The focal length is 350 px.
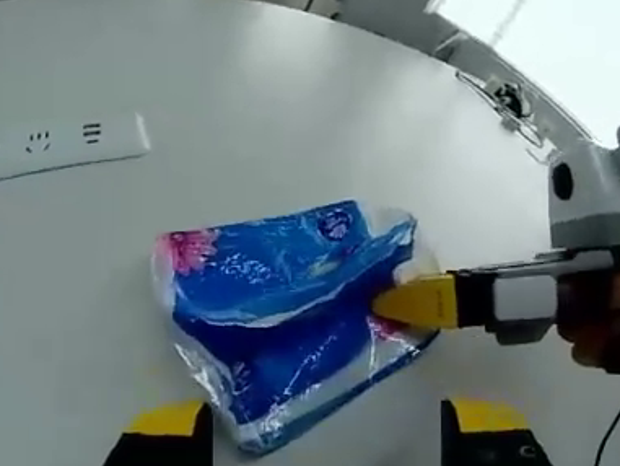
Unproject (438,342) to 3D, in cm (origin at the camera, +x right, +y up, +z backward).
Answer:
(8.0, -6.8, -19.7)

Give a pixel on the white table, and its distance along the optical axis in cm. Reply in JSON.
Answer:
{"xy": [202, 96], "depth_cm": 28.5}

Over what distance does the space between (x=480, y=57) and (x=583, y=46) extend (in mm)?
703

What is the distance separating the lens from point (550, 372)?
219 millimetres

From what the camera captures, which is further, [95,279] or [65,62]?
[65,62]

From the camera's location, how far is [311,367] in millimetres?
151

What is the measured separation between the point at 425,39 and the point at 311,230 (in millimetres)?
2451

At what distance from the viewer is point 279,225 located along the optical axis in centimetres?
19.7

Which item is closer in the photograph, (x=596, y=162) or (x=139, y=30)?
(x=596, y=162)

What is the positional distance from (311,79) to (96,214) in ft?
1.074

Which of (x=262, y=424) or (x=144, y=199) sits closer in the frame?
(x=262, y=424)

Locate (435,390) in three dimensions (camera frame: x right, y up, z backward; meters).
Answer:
(0.071, -0.089, -0.171)

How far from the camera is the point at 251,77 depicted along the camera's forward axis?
1.149 feet

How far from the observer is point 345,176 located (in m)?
0.280

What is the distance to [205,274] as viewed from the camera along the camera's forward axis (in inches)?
6.14

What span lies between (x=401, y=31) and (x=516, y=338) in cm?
262.4

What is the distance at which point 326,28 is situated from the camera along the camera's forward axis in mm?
693

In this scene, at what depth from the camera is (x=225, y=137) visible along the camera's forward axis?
253 mm
